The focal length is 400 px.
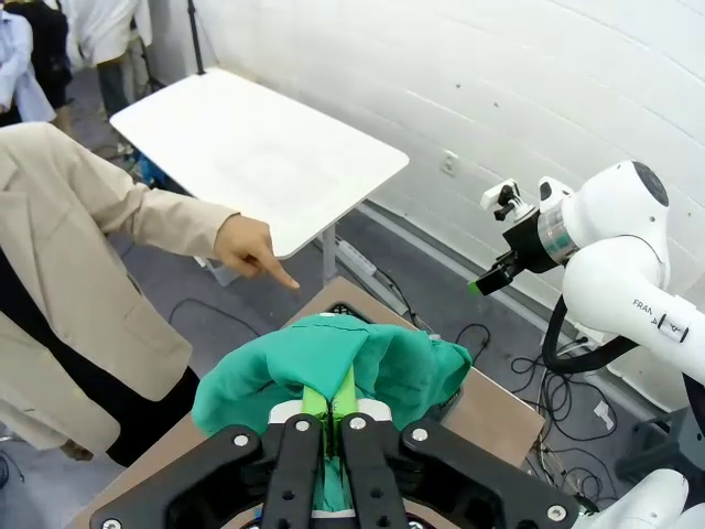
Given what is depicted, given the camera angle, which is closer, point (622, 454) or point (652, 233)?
point (652, 233)

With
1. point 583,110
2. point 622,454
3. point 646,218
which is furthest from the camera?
point 622,454

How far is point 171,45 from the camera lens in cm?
278.5

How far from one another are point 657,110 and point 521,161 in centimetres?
62.1

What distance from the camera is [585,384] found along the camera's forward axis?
169.9 centimetres

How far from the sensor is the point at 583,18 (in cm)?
96.2

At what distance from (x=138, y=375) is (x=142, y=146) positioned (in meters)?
0.960

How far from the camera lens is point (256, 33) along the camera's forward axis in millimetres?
2079

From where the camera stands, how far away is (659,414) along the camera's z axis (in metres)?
1.496

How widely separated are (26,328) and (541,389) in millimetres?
1930

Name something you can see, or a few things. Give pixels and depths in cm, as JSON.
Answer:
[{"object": "painted brick wall", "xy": [496, 66], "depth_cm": 131.2}, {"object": "bare white table", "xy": [266, 154], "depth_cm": 127.3}]

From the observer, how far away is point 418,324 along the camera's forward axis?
190.8 centimetres

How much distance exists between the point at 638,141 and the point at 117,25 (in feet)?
10.229

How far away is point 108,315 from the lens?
0.657m

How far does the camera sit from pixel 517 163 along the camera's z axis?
152.0 cm

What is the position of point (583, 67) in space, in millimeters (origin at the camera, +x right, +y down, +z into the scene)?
(785, -671, 1080)

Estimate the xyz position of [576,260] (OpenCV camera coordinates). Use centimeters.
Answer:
(23.4, -0.5, 37.1)

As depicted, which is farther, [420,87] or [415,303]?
[415,303]
